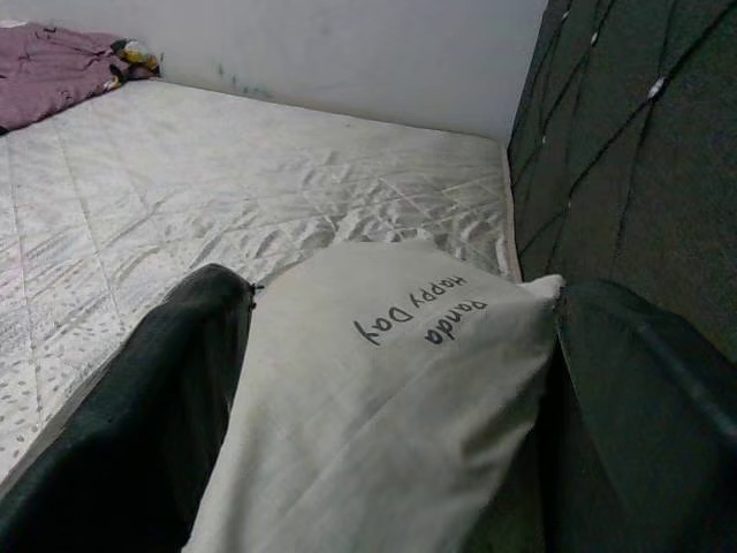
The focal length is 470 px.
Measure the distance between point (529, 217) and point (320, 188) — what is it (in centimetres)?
40.7

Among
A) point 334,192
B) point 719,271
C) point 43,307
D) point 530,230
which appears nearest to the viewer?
point 719,271

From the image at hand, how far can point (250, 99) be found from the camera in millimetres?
1314

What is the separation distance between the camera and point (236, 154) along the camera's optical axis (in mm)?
1026

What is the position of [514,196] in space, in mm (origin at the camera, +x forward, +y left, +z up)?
(954, -295, 154)

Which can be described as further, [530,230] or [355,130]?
[355,130]

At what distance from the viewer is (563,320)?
102mm

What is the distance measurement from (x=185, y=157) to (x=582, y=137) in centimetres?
78.3

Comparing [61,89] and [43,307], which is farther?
[61,89]

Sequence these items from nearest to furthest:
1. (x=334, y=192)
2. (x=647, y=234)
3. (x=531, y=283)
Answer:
(x=647, y=234)
(x=531, y=283)
(x=334, y=192)

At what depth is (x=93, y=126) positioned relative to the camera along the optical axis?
107.4cm

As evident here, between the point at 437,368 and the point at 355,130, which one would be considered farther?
the point at 355,130

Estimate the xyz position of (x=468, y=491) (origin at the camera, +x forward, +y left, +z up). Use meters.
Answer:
(0.331, -0.070, -0.155)

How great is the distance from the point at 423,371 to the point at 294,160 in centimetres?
76.7

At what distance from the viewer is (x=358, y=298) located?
0.45m

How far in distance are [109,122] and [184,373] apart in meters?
1.24

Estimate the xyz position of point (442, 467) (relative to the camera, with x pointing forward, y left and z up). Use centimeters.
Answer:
(33.0, -5.2, -13.7)

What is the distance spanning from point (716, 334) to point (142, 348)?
295 millimetres

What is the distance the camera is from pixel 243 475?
286 millimetres

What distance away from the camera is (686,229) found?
1.014 ft

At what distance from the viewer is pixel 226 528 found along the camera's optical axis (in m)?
0.26

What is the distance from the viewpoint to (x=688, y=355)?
6.7 centimetres

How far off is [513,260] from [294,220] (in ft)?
1.27
